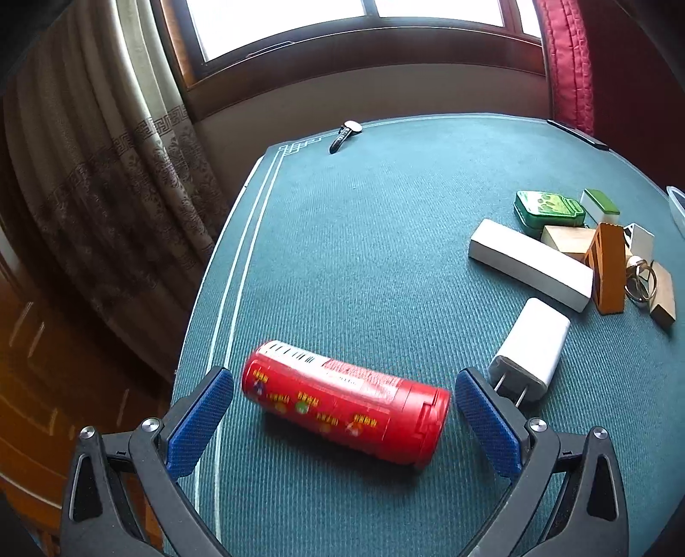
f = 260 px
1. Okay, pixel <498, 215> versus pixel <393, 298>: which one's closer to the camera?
Pixel <393, 298> is nearer the lens.
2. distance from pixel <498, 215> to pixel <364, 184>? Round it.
Roughly 6 inches.
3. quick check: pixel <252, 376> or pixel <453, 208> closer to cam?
Should be pixel <252, 376>.
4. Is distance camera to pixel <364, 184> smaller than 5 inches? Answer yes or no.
No
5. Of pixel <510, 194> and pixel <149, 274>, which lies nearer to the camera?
Pixel <510, 194> is closer to the camera.
